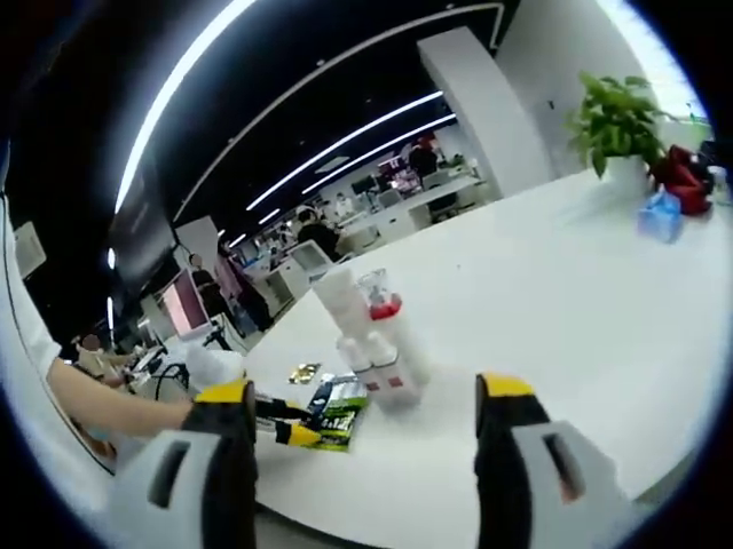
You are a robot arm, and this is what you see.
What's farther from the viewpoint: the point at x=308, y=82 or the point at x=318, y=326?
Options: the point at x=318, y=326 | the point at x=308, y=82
the point at x=308, y=82
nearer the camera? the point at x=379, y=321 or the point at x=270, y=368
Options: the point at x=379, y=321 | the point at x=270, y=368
the point at x=379, y=321
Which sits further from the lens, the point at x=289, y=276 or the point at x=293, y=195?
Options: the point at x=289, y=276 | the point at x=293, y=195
the point at x=293, y=195
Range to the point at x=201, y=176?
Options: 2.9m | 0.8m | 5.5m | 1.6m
2.9m
